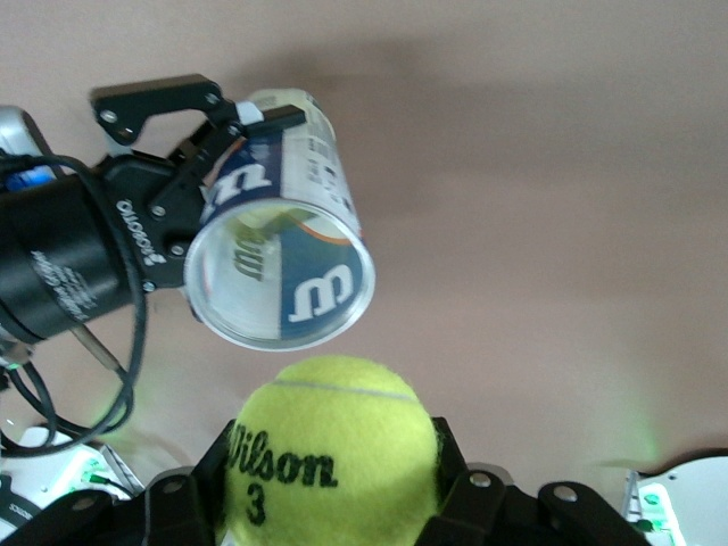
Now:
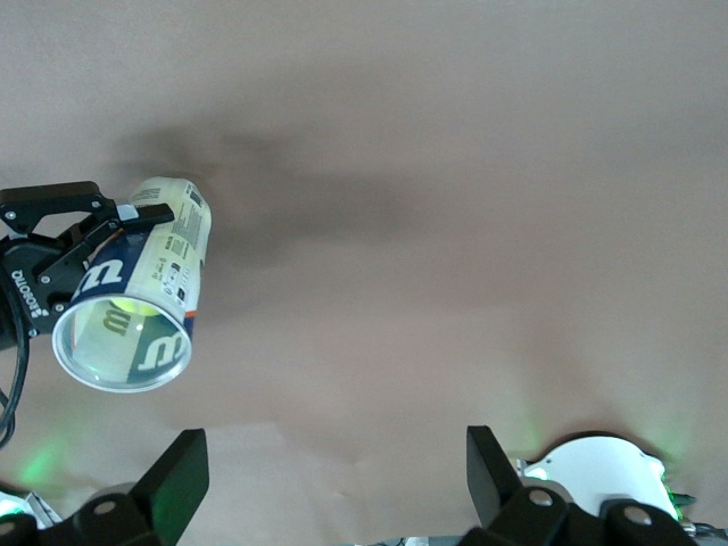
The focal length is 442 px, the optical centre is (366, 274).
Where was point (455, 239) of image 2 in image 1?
[603, 208]
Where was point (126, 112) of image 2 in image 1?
[214, 36]
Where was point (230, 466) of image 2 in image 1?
hidden
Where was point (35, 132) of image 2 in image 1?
[112, 63]
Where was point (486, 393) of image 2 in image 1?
[604, 392]
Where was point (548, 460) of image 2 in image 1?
[672, 475]
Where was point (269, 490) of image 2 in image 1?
hidden
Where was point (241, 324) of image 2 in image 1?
hidden
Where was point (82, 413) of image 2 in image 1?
[152, 374]
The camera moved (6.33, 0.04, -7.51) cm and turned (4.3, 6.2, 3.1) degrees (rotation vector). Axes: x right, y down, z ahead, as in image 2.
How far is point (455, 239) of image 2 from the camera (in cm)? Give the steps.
Same point in image 1: (603, 208)
Lens distortion: small
With the camera's turn undone = (603, 208) rotated by (-4.3, -6.2, -3.1) degrees = (540, 233)
Parallax in x = 540 − 455 = 85 px
Pixels from centre = 540 − 366 = 174 px
Depth = (focal length × move right − pixels from centre × move ahead) / parallax = (442 × 6.33 − 174 × (-7.51)) / 85 = (2797.86 − (-1306.74)) / 85 = 4104.6 / 85 = 48.3 cm
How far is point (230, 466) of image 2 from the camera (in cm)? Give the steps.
Same point in image 1: hidden, so can't triangulate
Estimated depth ≈ 72.1 cm
